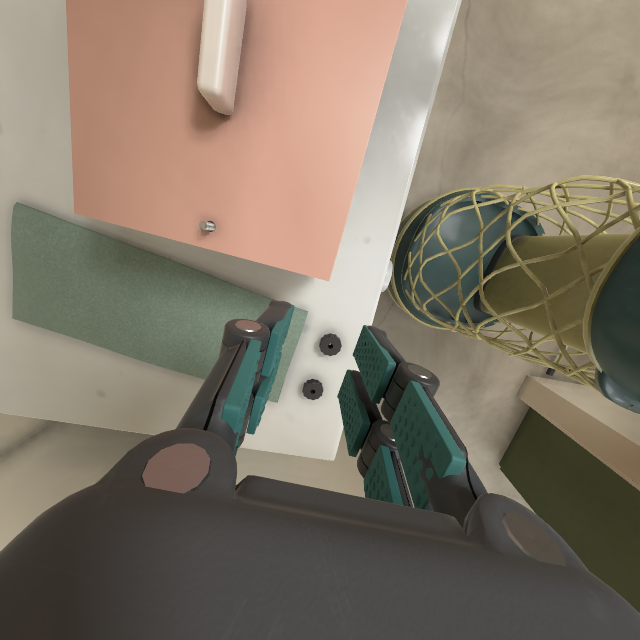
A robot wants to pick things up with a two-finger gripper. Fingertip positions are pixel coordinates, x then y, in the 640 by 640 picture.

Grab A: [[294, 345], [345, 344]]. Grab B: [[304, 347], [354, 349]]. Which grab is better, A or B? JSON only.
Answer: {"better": "B", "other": "blocked"}

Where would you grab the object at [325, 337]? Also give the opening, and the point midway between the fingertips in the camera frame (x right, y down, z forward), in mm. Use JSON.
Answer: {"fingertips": [[312, 344], [348, 339]], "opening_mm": 48, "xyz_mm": [13, 29, 314]}

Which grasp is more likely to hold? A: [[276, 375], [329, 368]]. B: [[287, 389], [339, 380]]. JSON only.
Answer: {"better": "B", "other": "misses"}

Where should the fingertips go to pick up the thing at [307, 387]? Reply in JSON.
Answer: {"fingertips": [[295, 386], [331, 386]]}

